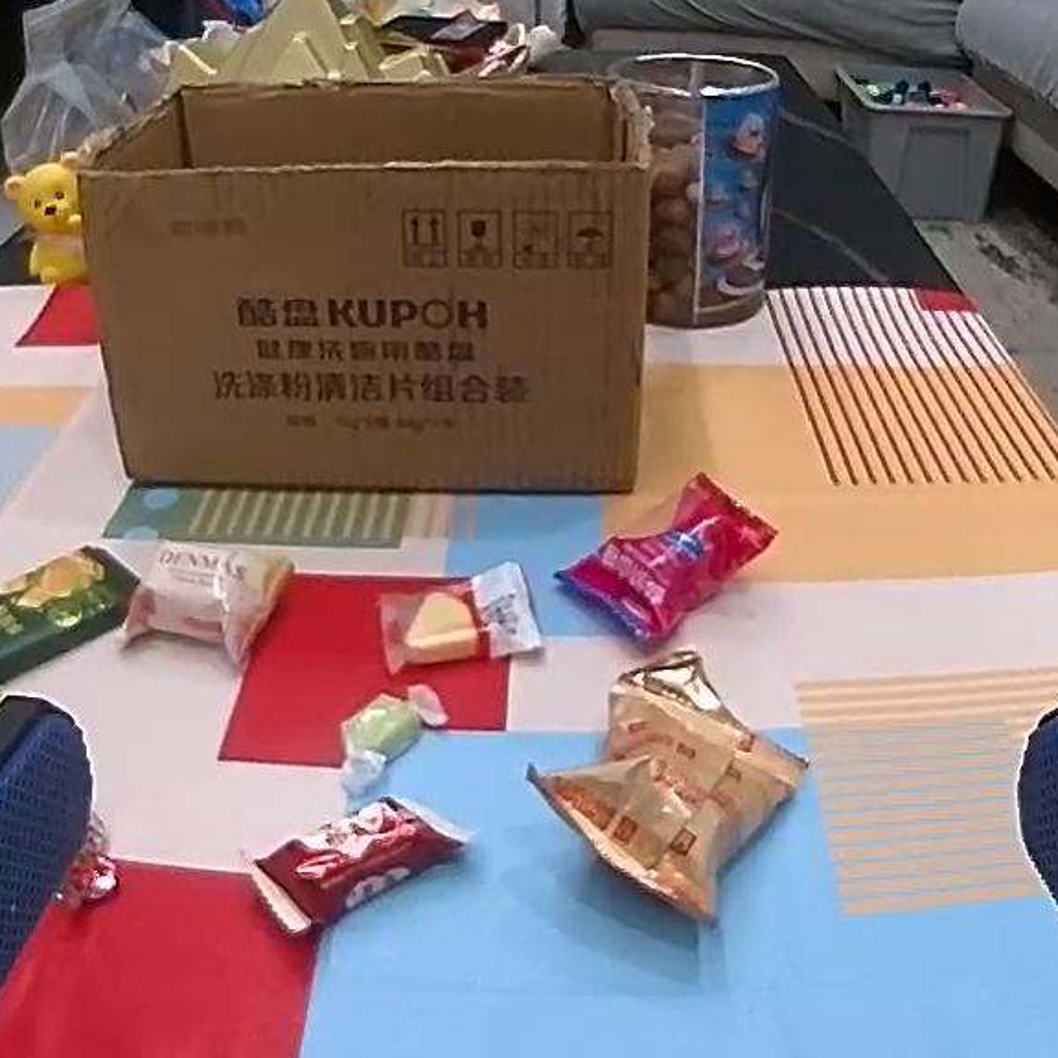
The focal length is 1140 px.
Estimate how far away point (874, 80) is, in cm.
202.8
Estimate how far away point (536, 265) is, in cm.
44.0
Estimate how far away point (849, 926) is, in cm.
29.4
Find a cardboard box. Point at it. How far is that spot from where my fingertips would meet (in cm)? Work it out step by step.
Where the fingertips would meet: pixel (564, 679), depth ≈ 12.9 cm
Cardboard box: pixel (350, 284), depth ≈ 44.4 cm
Forward = object depth - fingertip depth = 44.4 - 12.9 = 31.5 cm
Right of the fingertips ≈ -8.2 cm
Down from the fingertips ≈ -6.9 cm
Straight-line distance = sqrt(forward^2 + right^2 + down^2) = sqrt(31.5^2 + (-8.2)^2 + (-6.9)^2) = 33.3 cm
